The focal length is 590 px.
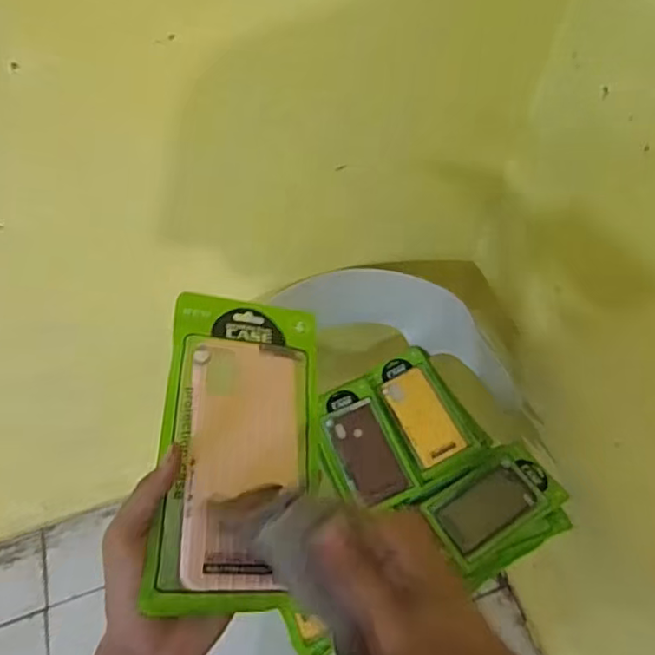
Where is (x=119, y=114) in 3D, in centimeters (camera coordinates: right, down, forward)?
(-44.4, -45.9, 119.2)

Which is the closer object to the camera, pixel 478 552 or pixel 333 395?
pixel 478 552

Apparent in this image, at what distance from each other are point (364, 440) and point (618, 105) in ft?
2.094

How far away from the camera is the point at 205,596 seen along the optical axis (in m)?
0.381

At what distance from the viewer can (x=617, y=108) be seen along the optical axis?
69.5cm

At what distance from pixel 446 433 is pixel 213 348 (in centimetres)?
66.5

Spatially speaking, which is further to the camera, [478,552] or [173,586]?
[478,552]

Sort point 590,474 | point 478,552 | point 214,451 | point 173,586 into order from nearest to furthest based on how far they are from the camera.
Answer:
point 173,586
point 214,451
point 478,552
point 590,474

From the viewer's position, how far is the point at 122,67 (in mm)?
1115

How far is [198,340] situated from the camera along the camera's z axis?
447mm

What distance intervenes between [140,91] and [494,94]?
2.443 feet

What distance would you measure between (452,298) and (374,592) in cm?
73.8

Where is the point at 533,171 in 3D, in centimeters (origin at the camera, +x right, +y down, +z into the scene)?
(31.3, -24.3, 86.8)

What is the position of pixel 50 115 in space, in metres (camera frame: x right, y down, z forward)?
(-0.543, -0.421, 1.098)

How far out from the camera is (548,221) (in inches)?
34.84

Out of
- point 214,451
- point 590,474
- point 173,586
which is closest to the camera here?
point 173,586

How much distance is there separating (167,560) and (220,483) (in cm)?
5.3

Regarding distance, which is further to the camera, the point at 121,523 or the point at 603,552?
the point at 603,552

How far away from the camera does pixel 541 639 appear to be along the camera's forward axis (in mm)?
1418

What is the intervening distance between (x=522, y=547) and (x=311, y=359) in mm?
690

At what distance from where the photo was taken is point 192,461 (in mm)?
407

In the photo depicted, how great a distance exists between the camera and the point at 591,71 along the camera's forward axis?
0.709 meters

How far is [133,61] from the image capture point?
44.03 inches
